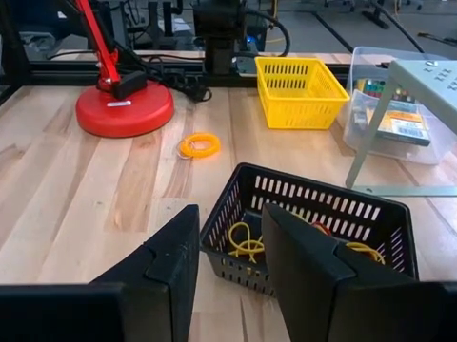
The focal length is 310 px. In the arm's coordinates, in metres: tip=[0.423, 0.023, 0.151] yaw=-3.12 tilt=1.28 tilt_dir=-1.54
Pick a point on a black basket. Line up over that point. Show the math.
Black basket: at (365, 218)
Going straight down, the gripper lands: below the picture
Offset right in the picture ≈ 0.128 m
Offset up in the picture ≈ 0.119 m
Picture right, in the arm's axes = (cos(yaw), sin(yaw)) = (cos(-3.12), sin(-3.12)) = (-1.000, -0.022)
Picture up, in the arm's axes = (-sin(yaw), cos(yaw)) = (0.022, -1.000)
Move = offset right * picture right + offset up * picture up = 0.128 * (-1.000, -0.022) + 0.119 * (0.022, -1.000) = (-0.125, -0.122) m
New position = tip + move = (0.423, 0.023) + (-0.125, -0.122) = (0.298, -0.099) m
Length of the move = sqrt((-0.125)^2 + (-0.122)^2) = 0.175 m
Lined up before moving (within 0.02 m)? 0.175 >= 0.02, so no
